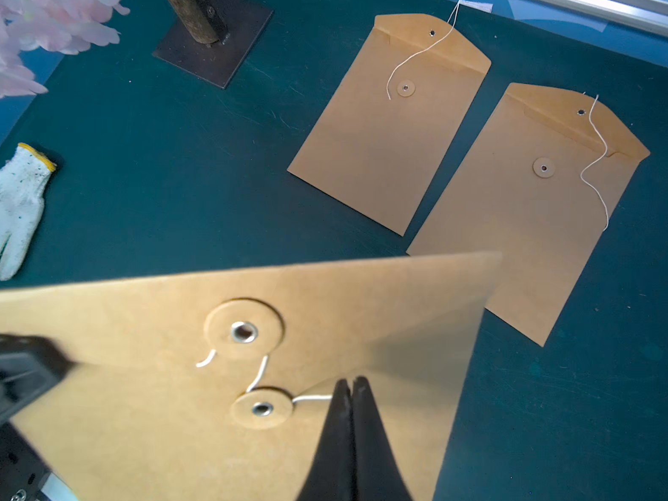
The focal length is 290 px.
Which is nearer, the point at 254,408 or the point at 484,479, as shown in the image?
the point at 254,408

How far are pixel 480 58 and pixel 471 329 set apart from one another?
0.40m

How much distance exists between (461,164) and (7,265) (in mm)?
629

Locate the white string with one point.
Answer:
(312, 397)

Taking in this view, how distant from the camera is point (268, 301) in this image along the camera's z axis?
88 mm

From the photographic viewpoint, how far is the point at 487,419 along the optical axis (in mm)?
302

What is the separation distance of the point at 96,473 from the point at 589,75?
0.57 metres

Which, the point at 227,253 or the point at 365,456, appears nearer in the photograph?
the point at 365,456

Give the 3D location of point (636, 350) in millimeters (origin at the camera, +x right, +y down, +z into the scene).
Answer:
(318, 98, 291)

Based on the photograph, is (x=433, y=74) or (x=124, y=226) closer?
(x=433, y=74)

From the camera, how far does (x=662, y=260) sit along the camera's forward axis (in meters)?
0.30

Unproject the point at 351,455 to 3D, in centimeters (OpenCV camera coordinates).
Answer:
(0.4, 4.5, 7.0)

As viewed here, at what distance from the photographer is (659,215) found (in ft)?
1.02

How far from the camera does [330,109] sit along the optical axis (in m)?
0.39

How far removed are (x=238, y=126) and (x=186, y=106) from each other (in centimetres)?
9.3

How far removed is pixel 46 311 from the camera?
3.58 inches

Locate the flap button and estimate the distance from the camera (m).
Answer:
(243, 331), 0.093 m

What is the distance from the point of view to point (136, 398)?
0.366 ft

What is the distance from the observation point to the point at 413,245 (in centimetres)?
34.4
